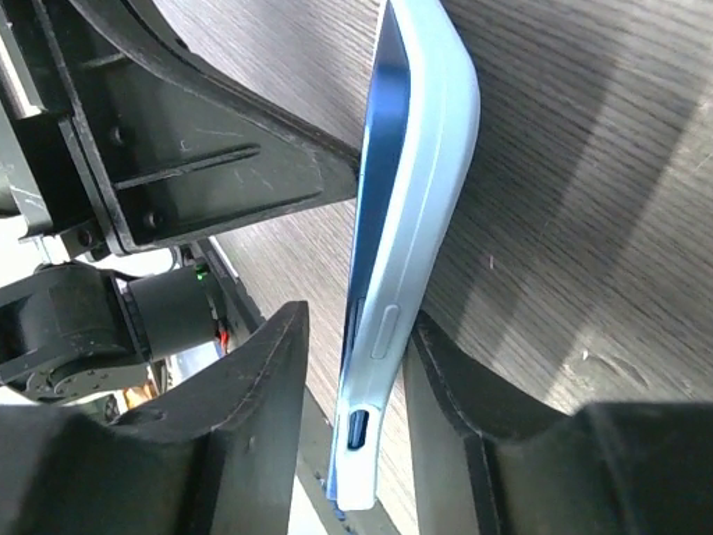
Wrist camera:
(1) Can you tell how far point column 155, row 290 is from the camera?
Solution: Somewhere near 396 mm.
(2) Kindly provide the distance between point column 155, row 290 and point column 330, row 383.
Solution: Best guess: 176 mm.
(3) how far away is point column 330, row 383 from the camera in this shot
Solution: It's about 289 mm away.
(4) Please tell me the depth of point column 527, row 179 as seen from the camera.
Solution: Around 130 mm.
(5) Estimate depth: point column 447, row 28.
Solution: Point column 447, row 28 sits about 104 mm away.
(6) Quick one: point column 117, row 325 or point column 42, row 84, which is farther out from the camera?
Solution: Point column 117, row 325 is deeper.
